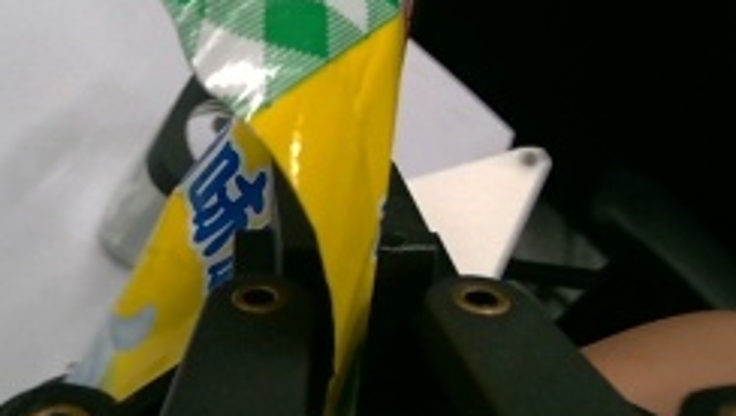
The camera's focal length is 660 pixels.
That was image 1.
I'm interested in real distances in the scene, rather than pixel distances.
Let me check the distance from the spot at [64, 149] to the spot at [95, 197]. 31 mm
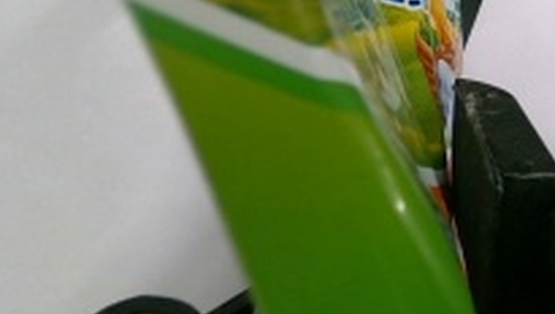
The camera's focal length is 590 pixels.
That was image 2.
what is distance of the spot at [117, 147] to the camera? 235 mm
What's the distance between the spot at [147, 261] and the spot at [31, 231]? 40 mm
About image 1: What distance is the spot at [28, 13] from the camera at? 353 mm
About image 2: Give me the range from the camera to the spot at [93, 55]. 240 mm
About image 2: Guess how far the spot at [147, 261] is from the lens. 230 mm
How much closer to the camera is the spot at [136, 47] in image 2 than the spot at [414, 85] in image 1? 327 mm
